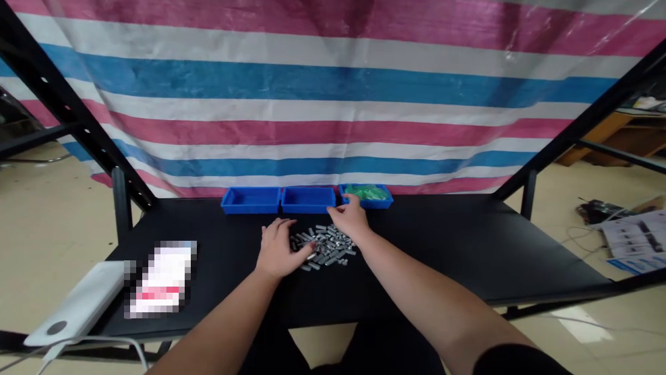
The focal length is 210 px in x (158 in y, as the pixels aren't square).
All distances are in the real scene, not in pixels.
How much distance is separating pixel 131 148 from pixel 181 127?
0.258m

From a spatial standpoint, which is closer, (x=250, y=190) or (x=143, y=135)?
(x=143, y=135)

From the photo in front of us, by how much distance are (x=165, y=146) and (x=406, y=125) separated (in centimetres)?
55.5

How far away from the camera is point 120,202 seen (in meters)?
0.487

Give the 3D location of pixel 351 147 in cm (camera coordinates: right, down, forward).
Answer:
(4.6, -13.6, 53.0)

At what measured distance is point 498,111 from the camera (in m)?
0.507

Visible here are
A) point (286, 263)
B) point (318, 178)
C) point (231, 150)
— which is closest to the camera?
point (286, 263)

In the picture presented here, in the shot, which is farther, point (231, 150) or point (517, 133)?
point (517, 133)

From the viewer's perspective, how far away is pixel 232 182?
0.571 m

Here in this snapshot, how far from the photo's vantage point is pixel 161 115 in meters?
0.374

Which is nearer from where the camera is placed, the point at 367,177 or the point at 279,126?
the point at 279,126

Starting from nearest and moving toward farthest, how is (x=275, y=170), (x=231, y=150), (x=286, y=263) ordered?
(x=286, y=263) < (x=231, y=150) < (x=275, y=170)

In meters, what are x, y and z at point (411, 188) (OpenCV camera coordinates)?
(0.257, 0.003, 0.716)

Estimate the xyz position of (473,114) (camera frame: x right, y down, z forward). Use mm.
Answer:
(331, -228, 505)

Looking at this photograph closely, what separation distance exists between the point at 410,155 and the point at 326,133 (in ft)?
0.806

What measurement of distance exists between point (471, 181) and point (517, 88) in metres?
0.397

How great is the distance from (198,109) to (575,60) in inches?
30.00

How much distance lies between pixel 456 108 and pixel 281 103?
39.5cm

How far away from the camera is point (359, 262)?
0.485 m

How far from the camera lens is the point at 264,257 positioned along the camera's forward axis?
423 millimetres

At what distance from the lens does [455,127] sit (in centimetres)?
52.3

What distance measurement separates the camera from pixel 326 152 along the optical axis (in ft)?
1.727

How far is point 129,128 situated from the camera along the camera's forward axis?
0.423 metres
